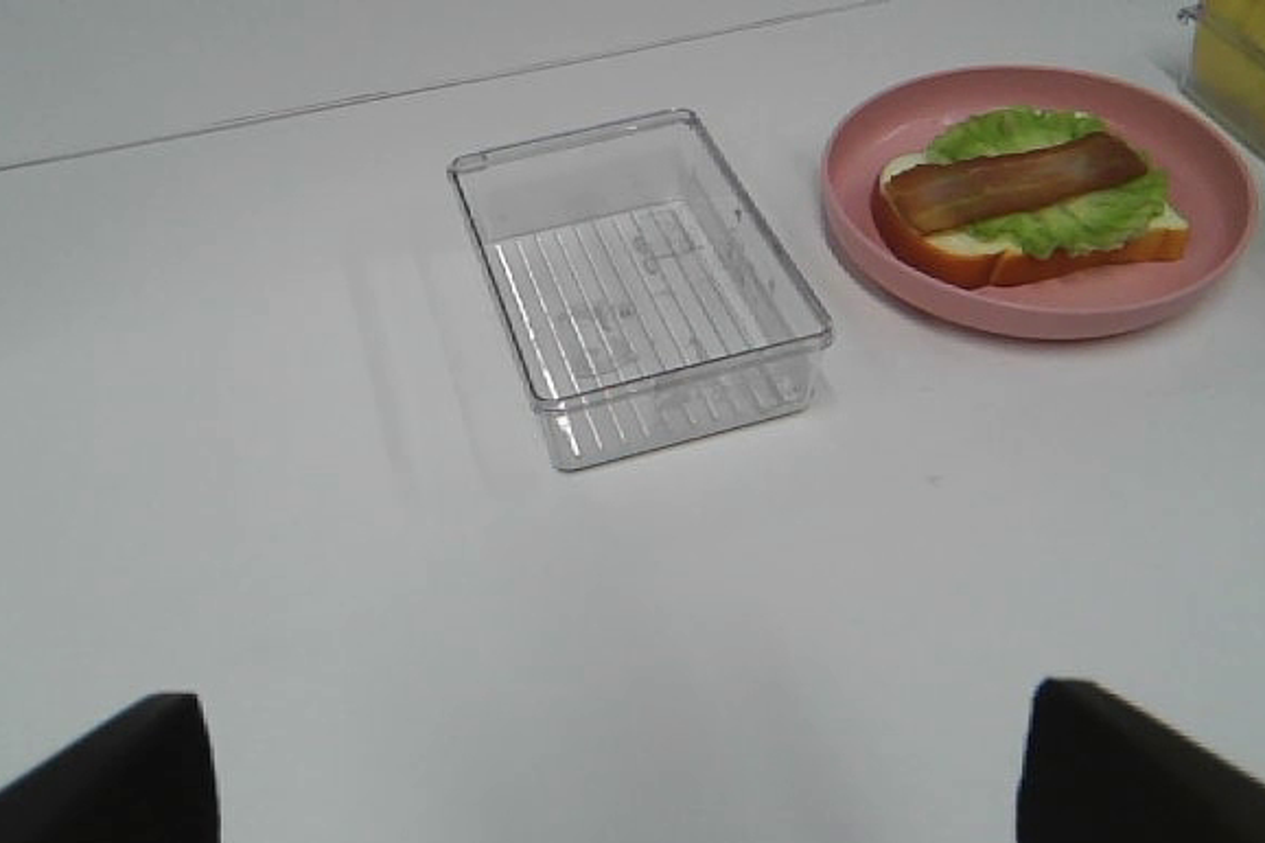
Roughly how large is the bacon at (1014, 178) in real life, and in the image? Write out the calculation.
True size ≈ 12.4 cm
Edges: (896, 205), (1133, 152)
Size in the image = sqrt((1133 - 896)^2 + (205 - 152)^2) = 243 px
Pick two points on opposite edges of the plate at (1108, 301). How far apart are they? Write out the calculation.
True size ≈ 20.5 cm
Edges: (824, 202), (1255, 202)
Size in the image = 1255 - 824 = 431 px
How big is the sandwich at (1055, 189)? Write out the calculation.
True size ≈ 14.1 cm
Edges: (875, 218), (1162, 172)
Size in the image = sqrt((1162 - 875)^2 + (218 - 172)^2) = 291 px
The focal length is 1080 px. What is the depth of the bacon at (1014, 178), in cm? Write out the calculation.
Distance = focal length * true size / size in the image = 1080 * 12.4 / 243 = 55.1 cm
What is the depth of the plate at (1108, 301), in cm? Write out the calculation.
Distance = focal length * true size / size in the image = 1080 * 20.5 / 431 = 51.4 cm
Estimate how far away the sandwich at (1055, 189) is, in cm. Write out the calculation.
Distance = focal length * true size / size in the image = 1080 * 14.1 / 291 = 52.3 cm
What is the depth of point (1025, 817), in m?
0.12
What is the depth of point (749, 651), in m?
0.41
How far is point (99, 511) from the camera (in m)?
0.47
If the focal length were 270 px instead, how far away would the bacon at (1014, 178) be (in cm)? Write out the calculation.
Distance = focal length * true size / size in the image = 270 * 12.4 / 243 = 13.8 cm
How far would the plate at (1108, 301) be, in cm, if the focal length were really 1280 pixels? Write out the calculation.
Distance = focal length * true size / size in the image = 1280 * 20.5 / 431 = 60.9 cm
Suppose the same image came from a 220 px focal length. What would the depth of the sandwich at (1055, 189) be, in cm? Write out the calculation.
Distance = focal length * true size / size in the image = 220 * 14.1 / 291 = 10.7 cm
